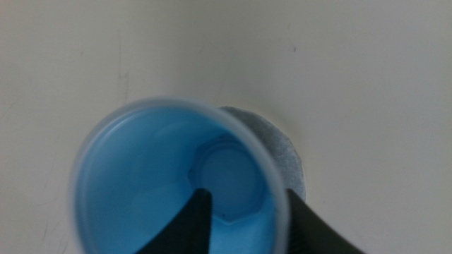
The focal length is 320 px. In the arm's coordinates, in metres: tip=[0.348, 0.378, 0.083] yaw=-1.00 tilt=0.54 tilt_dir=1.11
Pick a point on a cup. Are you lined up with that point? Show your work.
Cup: at (168, 147)
Going straight down, the gripper lands at: (262, 199)
Gap right in the image: about -0.046 m
Gap up in the image: about 0.025 m
Image right, in the arm's axes = (cos(yaw), sin(yaw)) = (cos(-1.00), sin(-1.00)) = (0.540, -0.841)
Image up, in the arm's axes = (-sin(yaw), cos(yaw)) = (0.841, 0.540)
Move = gap right * image right + gap up * image up = -0.046 * (0.540, -0.841) + 0.025 * (0.841, 0.540) = (-0.004, 0.052) m
Goal = tip + move = (0.348, 0.378) + (-0.004, 0.052) = (0.344, 0.430) m
Distance to move = sqrt((-0.004)^2 + 0.052^2) = 0.052 m
Lined up (within 0.02 m)? 0.052 >= 0.02, so no
